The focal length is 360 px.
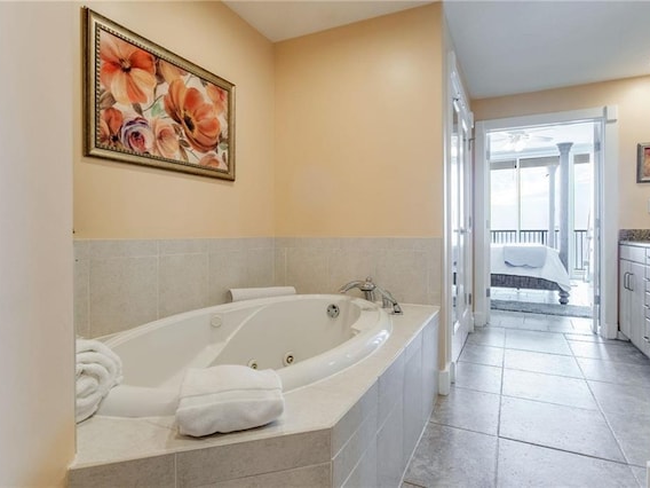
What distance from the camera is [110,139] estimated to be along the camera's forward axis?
1562mm

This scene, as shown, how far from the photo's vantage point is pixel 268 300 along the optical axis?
83.0 inches

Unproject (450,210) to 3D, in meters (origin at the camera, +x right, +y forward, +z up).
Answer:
(0.80, 2.29, 0.21)

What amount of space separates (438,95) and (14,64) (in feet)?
6.50

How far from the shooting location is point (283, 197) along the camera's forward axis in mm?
2613

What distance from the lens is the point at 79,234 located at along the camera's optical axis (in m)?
1.48

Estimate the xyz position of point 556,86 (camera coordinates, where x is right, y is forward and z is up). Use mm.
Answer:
(2156, 3332, 1462)

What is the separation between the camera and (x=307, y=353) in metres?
2.09

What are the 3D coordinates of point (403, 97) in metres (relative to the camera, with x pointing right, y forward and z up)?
(0.48, 2.20, 0.89)

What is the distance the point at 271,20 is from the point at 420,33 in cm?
95

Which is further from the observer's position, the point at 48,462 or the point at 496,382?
the point at 496,382

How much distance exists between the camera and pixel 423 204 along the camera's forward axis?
216cm

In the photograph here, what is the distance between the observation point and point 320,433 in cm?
82

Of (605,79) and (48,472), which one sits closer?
(48,472)

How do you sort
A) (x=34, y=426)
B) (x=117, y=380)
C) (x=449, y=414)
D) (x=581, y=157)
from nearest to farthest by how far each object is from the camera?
(x=34, y=426) → (x=117, y=380) → (x=449, y=414) → (x=581, y=157)

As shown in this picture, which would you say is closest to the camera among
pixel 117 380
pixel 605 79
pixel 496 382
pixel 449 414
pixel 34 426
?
pixel 34 426

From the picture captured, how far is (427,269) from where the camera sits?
2.15 m

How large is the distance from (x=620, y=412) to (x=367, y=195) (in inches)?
70.1

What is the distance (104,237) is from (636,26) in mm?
3440

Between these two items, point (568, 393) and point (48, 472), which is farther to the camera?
point (568, 393)

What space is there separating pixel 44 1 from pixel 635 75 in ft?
13.5

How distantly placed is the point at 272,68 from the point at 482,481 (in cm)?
268

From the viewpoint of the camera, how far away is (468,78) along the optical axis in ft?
10.6
